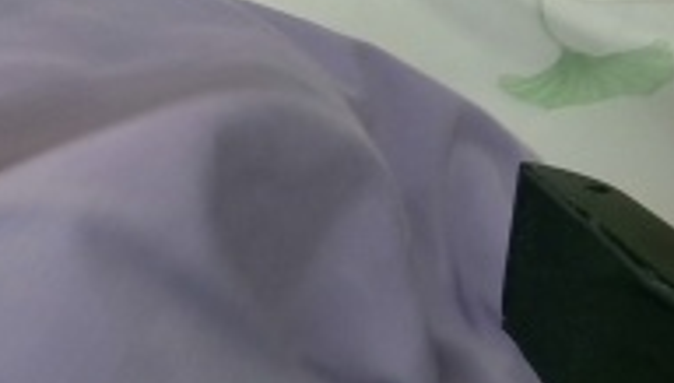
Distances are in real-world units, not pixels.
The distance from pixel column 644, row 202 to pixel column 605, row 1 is 9.6 centimetres.
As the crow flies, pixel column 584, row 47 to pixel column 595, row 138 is 4.5 centimetres.
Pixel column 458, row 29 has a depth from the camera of 26.7 centimetres.
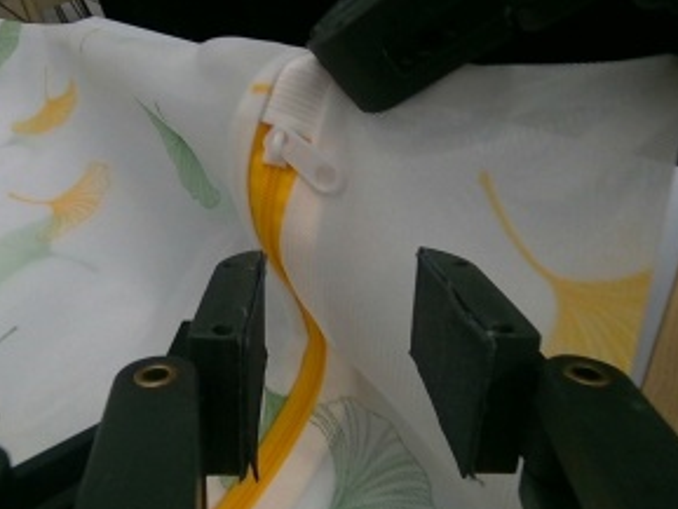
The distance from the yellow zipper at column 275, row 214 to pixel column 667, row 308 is 18.0 centimetres.
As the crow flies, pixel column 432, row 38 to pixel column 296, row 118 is 3.7 centimetres.
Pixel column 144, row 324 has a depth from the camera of 19.7 centimetres.
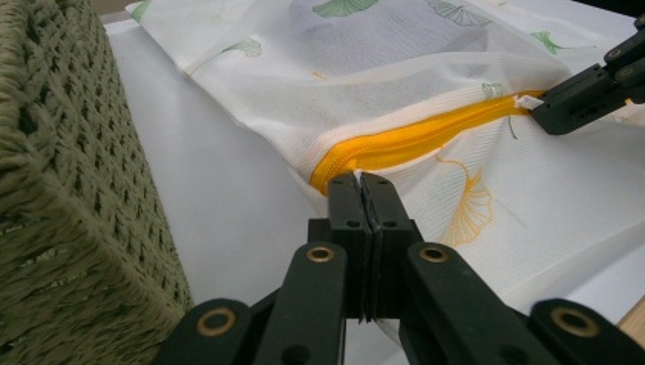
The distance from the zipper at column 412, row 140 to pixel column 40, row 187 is 13.3 centimetres.
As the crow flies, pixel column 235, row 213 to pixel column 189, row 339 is 14.4 centimetres.
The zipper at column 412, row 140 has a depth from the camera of 15.3 centimetres.
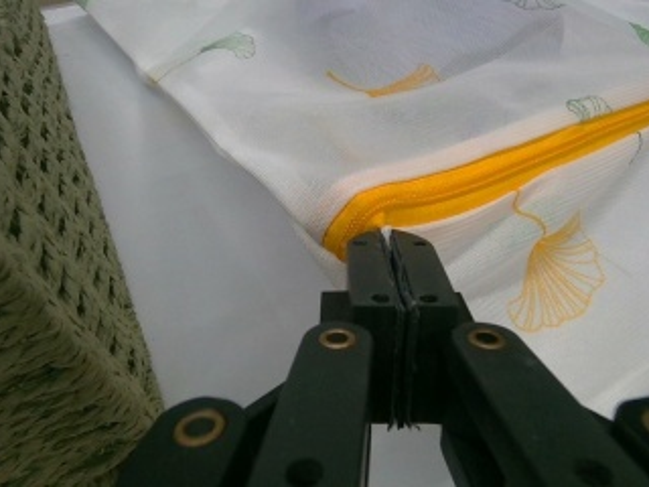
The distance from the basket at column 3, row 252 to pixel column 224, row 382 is 9.5 centimetres.
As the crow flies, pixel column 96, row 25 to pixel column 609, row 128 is 37.2 centimetres.
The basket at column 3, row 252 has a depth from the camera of 7.2 centimetres.
